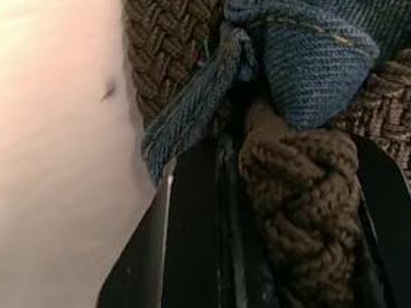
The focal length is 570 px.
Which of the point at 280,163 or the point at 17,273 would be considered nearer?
the point at 280,163

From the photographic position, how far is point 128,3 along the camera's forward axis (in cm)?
12.5

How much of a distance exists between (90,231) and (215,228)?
0.064 meters

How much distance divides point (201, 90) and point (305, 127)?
0.086 ft

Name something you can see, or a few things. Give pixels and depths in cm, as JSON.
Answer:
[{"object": "braid", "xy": [302, 265], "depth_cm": 6.3}]

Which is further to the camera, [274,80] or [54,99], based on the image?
[54,99]

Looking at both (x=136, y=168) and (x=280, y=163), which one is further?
(x=136, y=168)

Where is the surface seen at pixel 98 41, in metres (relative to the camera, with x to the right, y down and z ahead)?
(-0.025, -0.027, 0.133)

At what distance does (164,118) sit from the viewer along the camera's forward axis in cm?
10.8

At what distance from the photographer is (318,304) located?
64 mm

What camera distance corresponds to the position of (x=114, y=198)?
12.4 cm

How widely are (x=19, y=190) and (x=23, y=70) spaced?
29 mm

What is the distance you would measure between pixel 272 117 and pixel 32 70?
73 mm

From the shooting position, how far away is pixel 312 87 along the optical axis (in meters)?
0.081

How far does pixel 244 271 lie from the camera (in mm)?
62

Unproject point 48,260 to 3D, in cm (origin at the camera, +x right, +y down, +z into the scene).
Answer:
(-3.2, 2.2, 12.2)

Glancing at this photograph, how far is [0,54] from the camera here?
13.6 centimetres

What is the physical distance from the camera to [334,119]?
81mm
